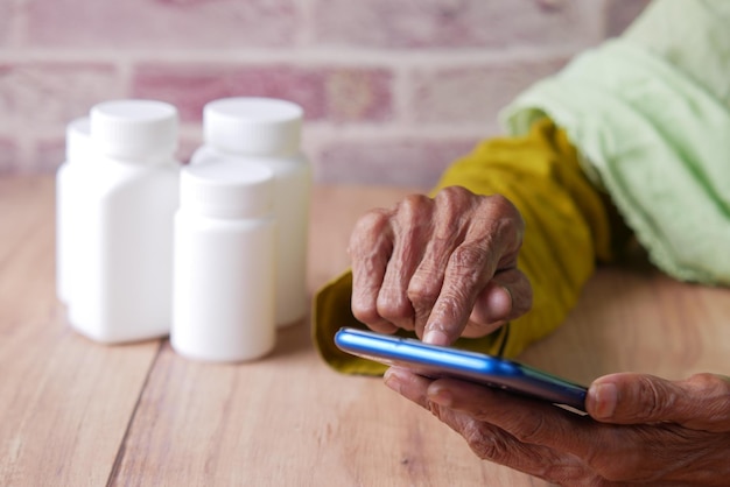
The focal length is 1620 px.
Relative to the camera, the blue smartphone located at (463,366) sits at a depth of 65.8 cm.
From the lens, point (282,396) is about 84.6 cm away.
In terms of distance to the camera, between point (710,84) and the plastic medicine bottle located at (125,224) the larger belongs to point (710,84).
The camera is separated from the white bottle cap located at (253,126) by 88.8 cm.
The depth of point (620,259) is 107.6 cm.
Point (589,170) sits 101.8 cm from the camera.
